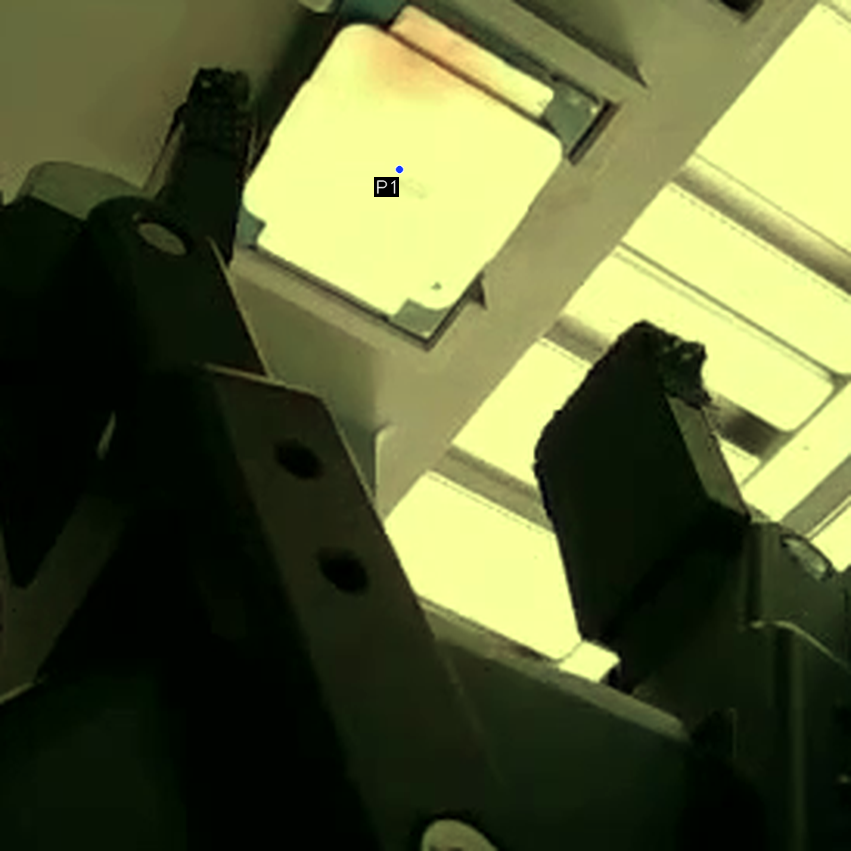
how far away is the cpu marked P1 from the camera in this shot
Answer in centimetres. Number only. 20
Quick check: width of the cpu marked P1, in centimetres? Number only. 4
